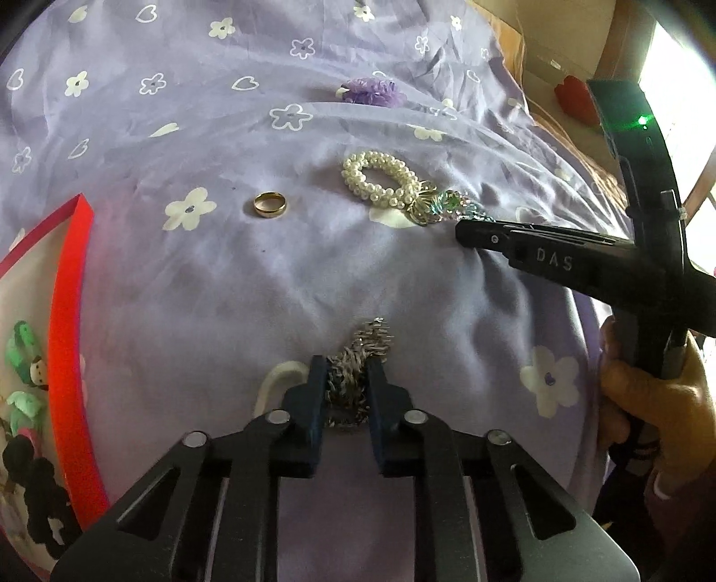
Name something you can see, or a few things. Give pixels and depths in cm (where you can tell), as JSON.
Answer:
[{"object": "gold ring", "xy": [270, 204]}, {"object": "red-rimmed box", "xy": [67, 323]}, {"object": "silver chain", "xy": [363, 349]}, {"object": "purple bedsheet", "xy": [313, 278], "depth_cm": 15.0}]

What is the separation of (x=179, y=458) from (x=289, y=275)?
110mm

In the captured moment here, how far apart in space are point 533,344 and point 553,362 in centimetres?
1.7

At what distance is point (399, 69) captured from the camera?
1.259 feet

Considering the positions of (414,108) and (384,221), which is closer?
(384,221)

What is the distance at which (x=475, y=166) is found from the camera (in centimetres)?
22.8

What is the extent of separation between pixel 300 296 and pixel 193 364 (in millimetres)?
66

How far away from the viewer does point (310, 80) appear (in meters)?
0.306

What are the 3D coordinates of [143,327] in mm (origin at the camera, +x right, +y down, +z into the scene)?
(-111, 18, 123)

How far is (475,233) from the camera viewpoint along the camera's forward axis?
0.163 meters

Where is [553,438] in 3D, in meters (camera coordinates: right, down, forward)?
(0.104, 0.072, 0.094)

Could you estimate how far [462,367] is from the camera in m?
0.125

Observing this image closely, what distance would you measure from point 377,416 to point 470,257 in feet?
0.433

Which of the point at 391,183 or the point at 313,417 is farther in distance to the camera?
the point at 391,183

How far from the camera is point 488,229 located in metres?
0.153

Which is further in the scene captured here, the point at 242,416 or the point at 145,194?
the point at 145,194

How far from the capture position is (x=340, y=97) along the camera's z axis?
299mm

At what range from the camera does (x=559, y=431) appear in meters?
0.095
